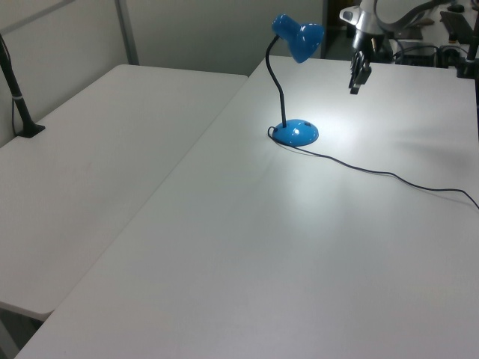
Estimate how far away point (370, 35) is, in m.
1.185
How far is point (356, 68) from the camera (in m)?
1.219
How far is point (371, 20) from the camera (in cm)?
111.6
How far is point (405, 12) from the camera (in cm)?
96.8
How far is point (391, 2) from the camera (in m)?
0.973
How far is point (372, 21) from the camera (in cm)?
111.7
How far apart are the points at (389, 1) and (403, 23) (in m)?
0.058
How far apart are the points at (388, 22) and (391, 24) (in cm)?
0.7
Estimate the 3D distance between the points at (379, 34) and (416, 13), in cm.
20.4
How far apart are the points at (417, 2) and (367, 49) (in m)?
0.229
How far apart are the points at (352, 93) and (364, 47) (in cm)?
14.0
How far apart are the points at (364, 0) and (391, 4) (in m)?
0.154
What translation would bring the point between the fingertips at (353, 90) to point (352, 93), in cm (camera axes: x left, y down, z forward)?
0.7, 1.2, -2.0
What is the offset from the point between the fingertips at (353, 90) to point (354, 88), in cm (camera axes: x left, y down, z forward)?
0.6, 0.2, -3.3
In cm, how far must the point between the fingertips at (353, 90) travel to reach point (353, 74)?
4.3
